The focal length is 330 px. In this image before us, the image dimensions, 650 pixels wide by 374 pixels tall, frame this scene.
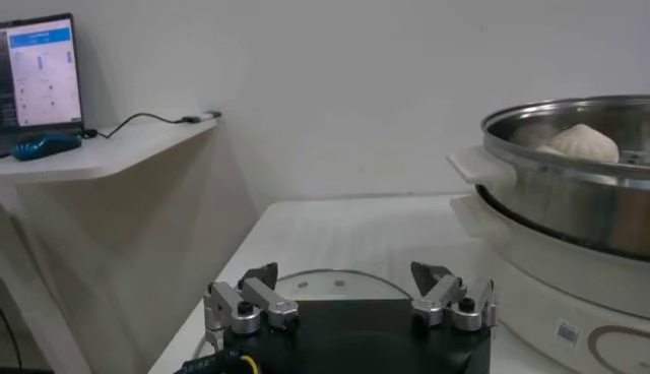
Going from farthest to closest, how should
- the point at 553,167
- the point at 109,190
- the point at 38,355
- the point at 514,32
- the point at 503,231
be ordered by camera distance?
the point at 38,355, the point at 109,190, the point at 514,32, the point at 503,231, the point at 553,167

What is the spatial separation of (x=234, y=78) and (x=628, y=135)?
67.6 cm

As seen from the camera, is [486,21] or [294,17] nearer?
[486,21]

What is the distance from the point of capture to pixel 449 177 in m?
0.71

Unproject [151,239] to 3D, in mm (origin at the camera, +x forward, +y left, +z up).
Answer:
(911, 484, -134)

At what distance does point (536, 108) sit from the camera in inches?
17.21

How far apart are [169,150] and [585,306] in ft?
2.68

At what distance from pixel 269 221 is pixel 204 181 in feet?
0.74

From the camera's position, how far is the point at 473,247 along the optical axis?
537 millimetres

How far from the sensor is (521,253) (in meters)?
0.32

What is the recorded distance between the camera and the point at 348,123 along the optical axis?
707 mm

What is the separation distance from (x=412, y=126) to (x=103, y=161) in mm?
548

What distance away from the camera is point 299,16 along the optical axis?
643 millimetres

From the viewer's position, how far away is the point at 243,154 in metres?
0.78

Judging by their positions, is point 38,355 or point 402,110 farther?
point 38,355

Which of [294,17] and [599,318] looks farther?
[294,17]

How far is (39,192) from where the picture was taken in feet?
3.00

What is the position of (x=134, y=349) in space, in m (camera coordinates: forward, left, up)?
(1.113, 0.653, -0.534)

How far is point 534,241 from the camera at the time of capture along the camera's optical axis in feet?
0.98

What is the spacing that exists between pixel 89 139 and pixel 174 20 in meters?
0.30

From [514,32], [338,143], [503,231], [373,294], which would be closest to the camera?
[503,231]

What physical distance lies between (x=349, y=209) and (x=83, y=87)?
0.69 m

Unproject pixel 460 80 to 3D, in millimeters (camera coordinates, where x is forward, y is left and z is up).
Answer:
(637, -254, 210)
